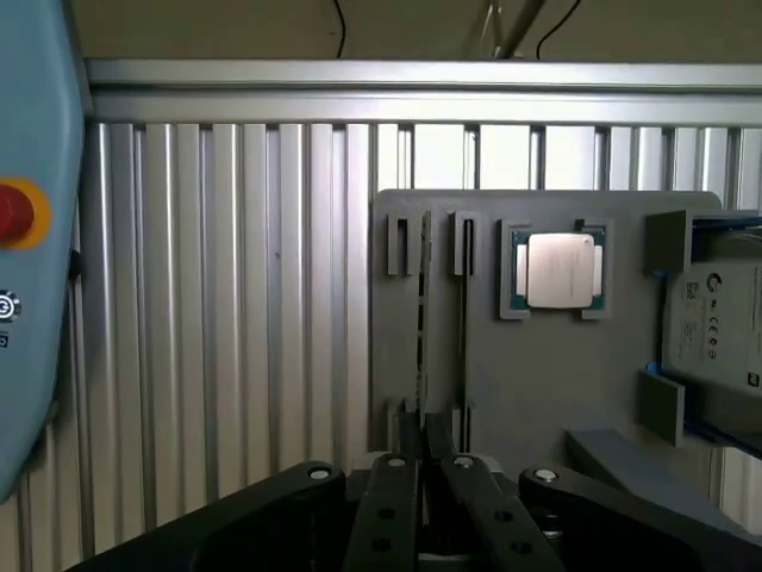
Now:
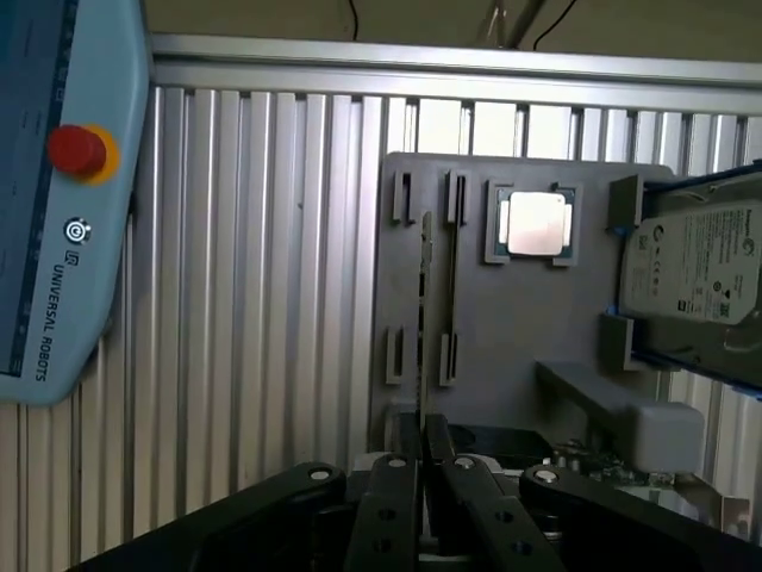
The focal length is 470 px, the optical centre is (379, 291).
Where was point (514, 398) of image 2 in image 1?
hidden
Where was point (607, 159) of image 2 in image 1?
[640, 185]
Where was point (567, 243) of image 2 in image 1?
[598, 292]
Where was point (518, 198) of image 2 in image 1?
[538, 241]
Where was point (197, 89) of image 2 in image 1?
[147, 124]
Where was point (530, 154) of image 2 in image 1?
[548, 184]
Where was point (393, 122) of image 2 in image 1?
[384, 152]
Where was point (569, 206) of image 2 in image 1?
[599, 248]
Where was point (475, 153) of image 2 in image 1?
[483, 185]
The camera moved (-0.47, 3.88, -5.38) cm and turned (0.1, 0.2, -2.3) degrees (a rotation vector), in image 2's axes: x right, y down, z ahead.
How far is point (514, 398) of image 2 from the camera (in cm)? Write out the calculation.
Match in image 1: hidden, so can't triangulate
Depth ≈ 34.0 cm
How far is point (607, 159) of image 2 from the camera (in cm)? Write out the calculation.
Match in image 1: (640, 185)
Lens distortion: small
With the camera's turn undone = (640, 185) rotated by (-0.1, -0.2, 2.3) degrees = (642, 197)
Parallax in y = 197 − 159 = 38 px
Pixels from centre = 197 − 291 = -94 px
Depth = (focal length × move down − pixels from centre × move ahead) ÷ parallax = (470 × 3.88 − (-94) × (-5.38)) ÷ 38 = (1823.6 − 505.72) ÷ 38 = 1317.88 ÷ 38 = 34.7 cm
